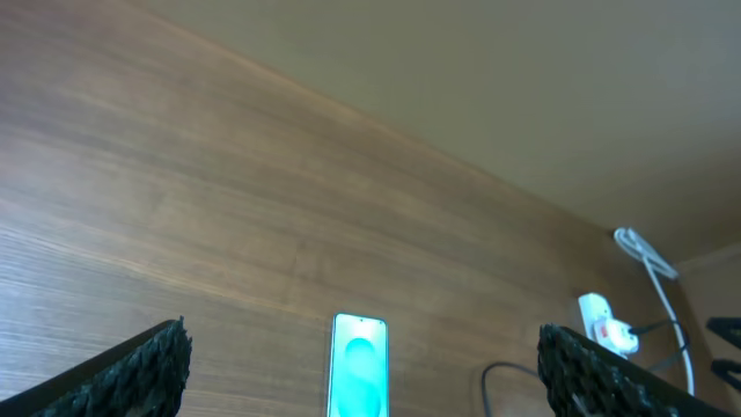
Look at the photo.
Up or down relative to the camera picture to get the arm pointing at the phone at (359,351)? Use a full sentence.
Per the wrist feed, pointing the jaws at the phone at (359,351) needs a move down.
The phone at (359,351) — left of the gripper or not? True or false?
true
